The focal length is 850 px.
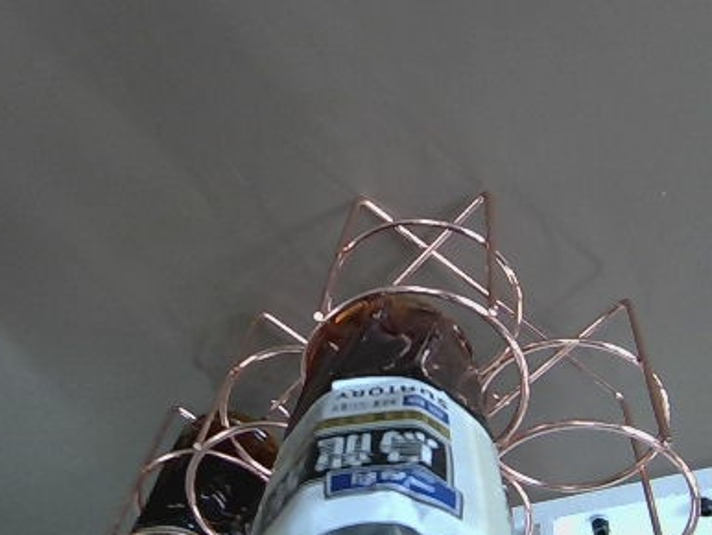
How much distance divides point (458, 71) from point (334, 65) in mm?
55

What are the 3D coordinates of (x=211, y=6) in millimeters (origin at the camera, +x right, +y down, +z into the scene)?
(-64, -115, 370)

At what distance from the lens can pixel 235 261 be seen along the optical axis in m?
0.45

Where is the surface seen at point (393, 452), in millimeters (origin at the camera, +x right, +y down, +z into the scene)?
(8, 39, 182)

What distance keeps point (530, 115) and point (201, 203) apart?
0.17m

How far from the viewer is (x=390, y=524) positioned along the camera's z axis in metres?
0.16

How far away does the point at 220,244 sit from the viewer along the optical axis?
44.8 cm

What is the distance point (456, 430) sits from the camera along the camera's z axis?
0.20 meters

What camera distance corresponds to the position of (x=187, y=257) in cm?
45.5

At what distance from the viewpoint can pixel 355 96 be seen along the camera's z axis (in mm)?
392

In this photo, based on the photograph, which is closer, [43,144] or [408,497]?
[408,497]

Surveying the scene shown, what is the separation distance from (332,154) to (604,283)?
154 millimetres

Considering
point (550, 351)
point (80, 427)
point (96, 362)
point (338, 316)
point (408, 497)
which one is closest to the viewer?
point (408, 497)

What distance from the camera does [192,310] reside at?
1.564 feet

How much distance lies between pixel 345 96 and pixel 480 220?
0.306ft

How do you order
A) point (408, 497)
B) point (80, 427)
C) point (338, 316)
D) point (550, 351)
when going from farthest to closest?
1. point (80, 427)
2. point (550, 351)
3. point (338, 316)
4. point (408, 497)

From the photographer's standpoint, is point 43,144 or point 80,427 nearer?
point 43,144

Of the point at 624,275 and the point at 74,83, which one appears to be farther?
the point at 624,275

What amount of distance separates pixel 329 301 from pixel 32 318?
7.03 inches

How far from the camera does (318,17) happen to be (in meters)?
0.37

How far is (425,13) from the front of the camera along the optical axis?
36.6 cm

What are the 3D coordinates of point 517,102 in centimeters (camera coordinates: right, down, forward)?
(7.2, -7.5, 38.8)

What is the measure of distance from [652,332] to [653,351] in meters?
0.01
